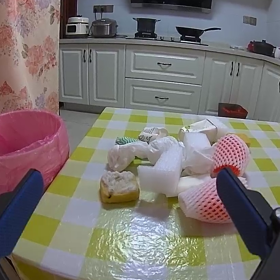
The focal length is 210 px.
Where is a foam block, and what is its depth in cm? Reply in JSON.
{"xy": [162, 169], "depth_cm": 32.6}
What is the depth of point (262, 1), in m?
1.857
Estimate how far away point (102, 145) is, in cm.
52.6
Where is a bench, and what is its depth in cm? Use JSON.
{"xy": [131, 242], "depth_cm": 27.0}
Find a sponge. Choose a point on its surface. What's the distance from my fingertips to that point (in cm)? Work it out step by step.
Where the fingertips would meet: at (129, 166), depth ≈ 13.1 cm
Sponge: at (120, 187), depth ≈ 34.9 cm
Ahead = object depth − fingertip depth = 34.9 − 13.1 = 21.8 cm
Right of the fingertips ≈ -1.6 cm
Down from the fingertips ≈ 9.7 cm
Total distance = √(ahead² + right² + down²) = √(21.8² + (-1.6)² + 9.7²) = 23.9 cm
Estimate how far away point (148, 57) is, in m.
1.901
